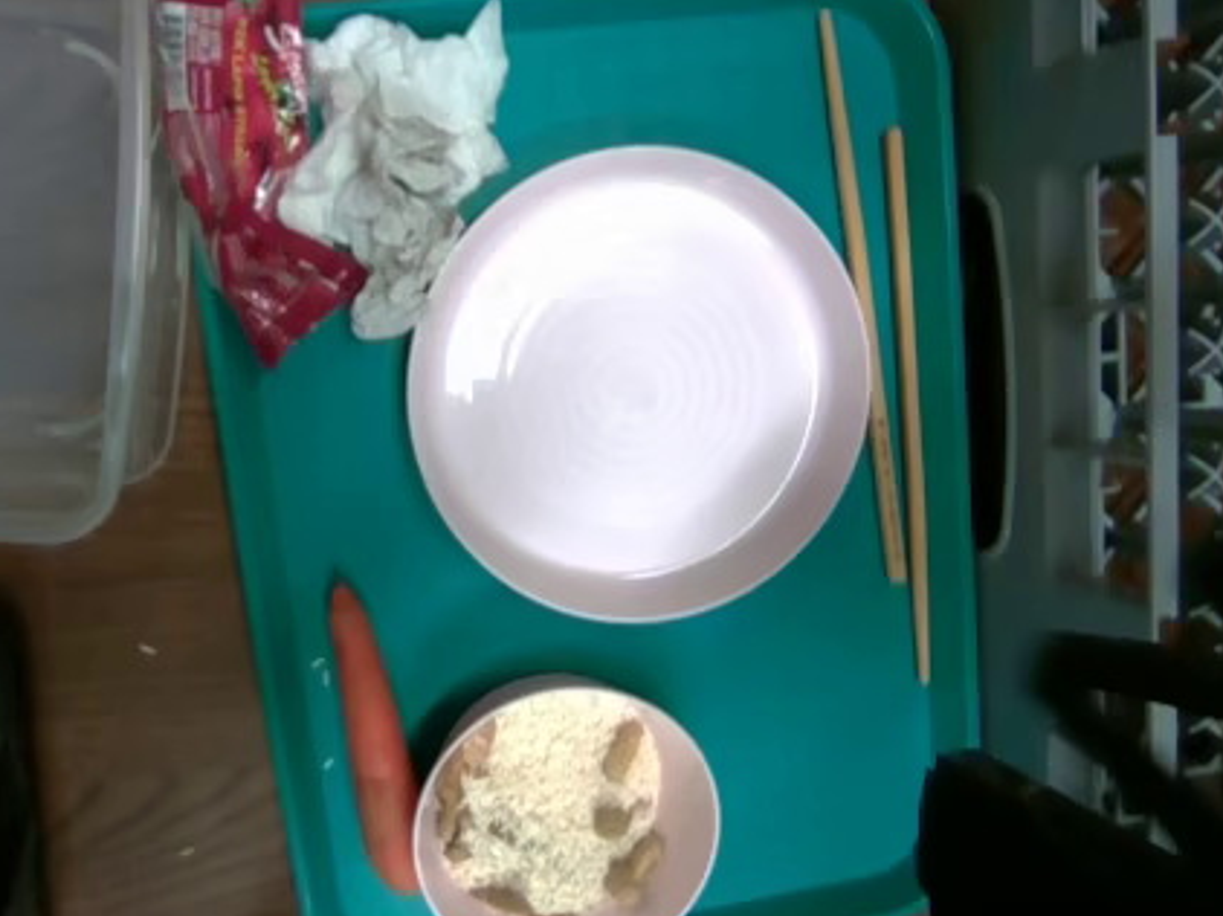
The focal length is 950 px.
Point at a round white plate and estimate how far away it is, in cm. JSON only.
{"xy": [641, 363], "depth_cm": 38.5}
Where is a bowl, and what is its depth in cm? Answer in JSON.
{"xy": [682, 813], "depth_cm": 38.8}
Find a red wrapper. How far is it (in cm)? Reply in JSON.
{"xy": [230, 24], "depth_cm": 32.2}
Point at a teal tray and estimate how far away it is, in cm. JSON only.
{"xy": [662, 59], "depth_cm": 37.3}
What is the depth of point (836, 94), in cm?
37.9
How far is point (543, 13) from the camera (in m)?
0.36
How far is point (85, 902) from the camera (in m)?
0.40
